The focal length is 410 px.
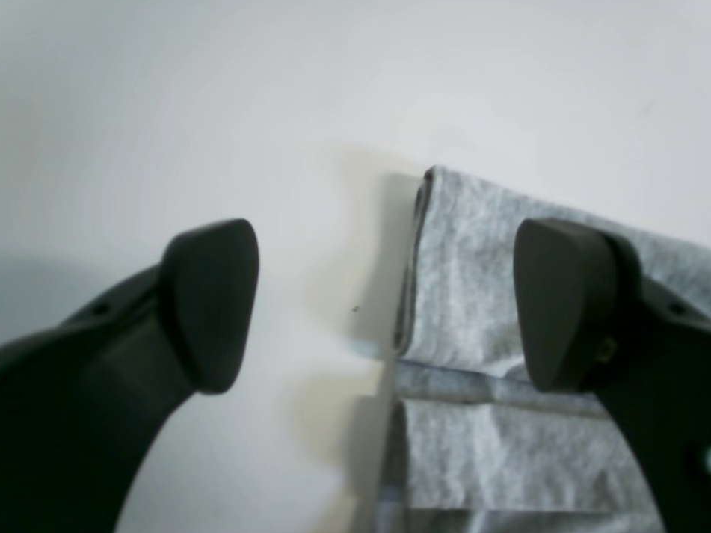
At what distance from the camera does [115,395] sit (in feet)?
0.231

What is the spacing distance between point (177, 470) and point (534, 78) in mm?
278

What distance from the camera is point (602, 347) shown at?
0.072m

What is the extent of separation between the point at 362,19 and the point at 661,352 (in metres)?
0.243

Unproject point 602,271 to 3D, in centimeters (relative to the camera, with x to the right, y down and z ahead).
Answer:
(4.4, 0.1, 6.9)

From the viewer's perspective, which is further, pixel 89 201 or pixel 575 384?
pixel 89 201

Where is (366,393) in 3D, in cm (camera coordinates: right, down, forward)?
(0.6, 5.9, 18.7)

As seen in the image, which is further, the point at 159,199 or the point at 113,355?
the point at 159,199

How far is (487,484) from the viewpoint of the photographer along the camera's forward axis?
176mm

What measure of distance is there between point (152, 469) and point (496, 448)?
14.8cm

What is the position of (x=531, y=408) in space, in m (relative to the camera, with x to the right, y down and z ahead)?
(0.086, 0.069, 0.190)

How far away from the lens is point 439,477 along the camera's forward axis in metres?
0.174

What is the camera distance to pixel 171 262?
0.080 m

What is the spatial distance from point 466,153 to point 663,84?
6.18 inches

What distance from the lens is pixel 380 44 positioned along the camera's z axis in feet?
0.779

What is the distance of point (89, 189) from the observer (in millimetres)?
206

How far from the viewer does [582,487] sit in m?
0.181

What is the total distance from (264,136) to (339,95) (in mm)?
48

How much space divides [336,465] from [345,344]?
0.172 ft

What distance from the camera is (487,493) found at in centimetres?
17.5

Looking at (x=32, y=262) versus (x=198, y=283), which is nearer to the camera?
(x=198, y=283)
